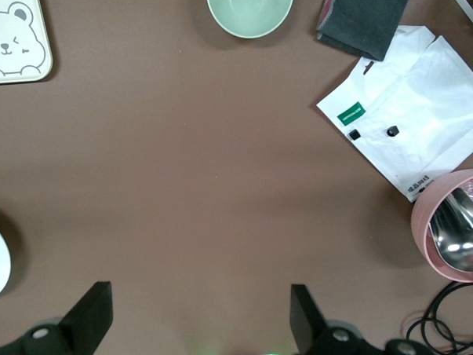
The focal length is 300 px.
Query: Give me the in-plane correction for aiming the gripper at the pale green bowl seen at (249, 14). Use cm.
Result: right by 5.1 cm / up by 27.4 cm
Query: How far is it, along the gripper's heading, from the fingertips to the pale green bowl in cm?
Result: 32.5 cm
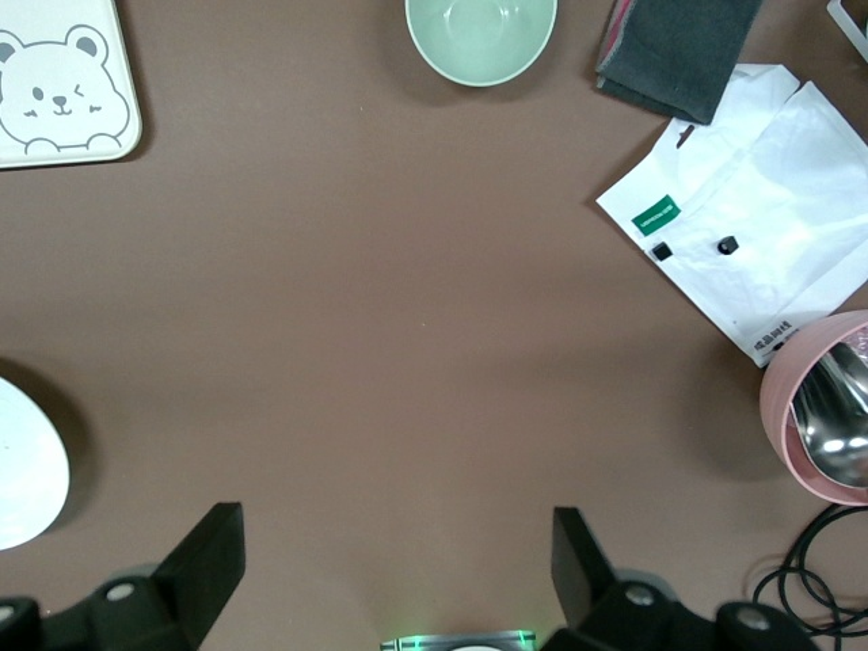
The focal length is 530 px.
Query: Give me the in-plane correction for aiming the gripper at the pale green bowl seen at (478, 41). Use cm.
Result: right by 4.9 cm / up by 27.5 cm
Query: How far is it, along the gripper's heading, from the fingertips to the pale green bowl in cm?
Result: 32.7 cm
